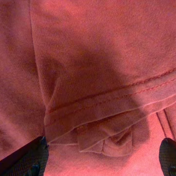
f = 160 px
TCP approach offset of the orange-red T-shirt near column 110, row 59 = 0.028 meters
